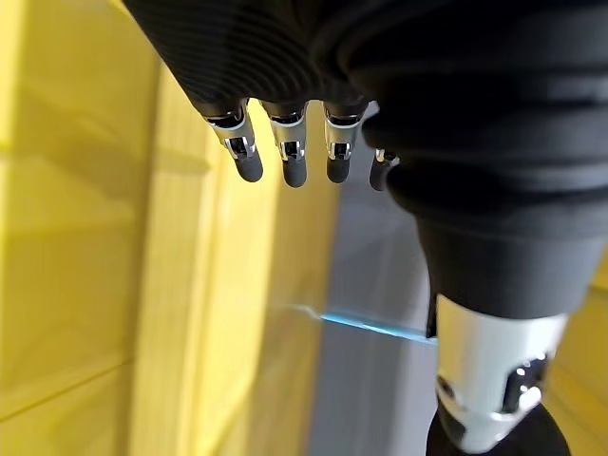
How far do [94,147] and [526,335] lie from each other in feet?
0.740

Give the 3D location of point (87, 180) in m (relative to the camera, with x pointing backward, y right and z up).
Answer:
(-0.180, -0.134, 0.039)

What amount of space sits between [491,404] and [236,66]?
10.6 centimetres

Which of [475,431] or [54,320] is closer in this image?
[475,431]

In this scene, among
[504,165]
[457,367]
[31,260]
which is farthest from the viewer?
[31,260]

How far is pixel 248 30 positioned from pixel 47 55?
160 mm

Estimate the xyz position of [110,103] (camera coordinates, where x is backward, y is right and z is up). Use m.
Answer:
(-0.187, -0.125, 0.089)

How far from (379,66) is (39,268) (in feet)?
0.658

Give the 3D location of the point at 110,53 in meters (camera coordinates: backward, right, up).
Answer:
(-0.184, -0.124, 0.119)

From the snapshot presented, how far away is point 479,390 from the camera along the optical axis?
7.0 centimetres

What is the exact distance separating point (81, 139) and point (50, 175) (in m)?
0.027

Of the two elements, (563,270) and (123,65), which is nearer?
(563,270)

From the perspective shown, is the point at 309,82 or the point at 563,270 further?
the point at 309,82

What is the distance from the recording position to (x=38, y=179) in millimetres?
158

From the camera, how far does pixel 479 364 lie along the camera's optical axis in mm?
68

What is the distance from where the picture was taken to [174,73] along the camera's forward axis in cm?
8.7

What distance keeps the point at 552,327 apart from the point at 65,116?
0.231 meters

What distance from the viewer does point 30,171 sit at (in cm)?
15.4

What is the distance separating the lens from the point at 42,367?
0.554ft

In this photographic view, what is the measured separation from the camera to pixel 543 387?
0.232 ft

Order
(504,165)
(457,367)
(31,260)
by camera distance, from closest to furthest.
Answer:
(504,165)
(457,367)
(31,260)

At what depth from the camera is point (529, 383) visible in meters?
0.067

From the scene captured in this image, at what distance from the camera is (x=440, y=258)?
0.207 feet
